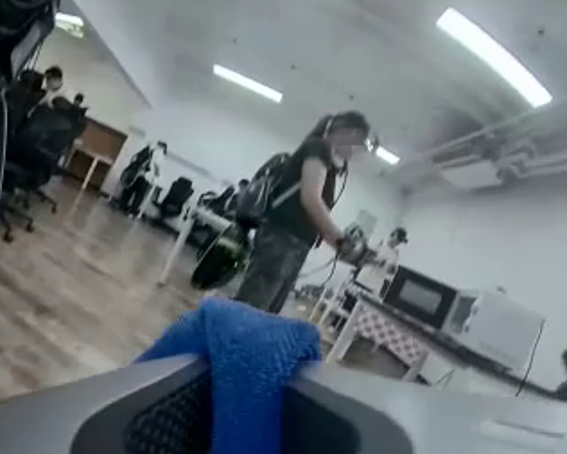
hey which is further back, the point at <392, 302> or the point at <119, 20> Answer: the point at <119, 20>
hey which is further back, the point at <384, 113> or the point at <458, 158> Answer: the point at <384, 113>
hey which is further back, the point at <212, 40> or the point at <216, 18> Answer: the point at <212, 40>
